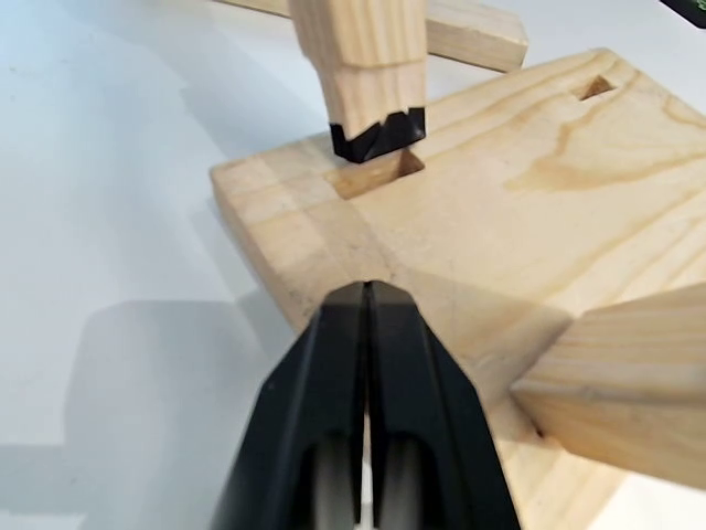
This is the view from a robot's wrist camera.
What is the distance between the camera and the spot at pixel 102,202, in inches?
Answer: It's roughly 5.6 inches from the lens.
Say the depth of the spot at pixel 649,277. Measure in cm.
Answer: Close to 12.7 centimeters.
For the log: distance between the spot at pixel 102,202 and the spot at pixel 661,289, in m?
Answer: The distance is about 0.227 meters.
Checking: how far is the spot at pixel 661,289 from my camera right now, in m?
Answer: Somewhere near 0.125 meters.
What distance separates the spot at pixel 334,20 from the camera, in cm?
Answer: 10.3 centimeters.
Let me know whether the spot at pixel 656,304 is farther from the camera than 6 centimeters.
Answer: yes
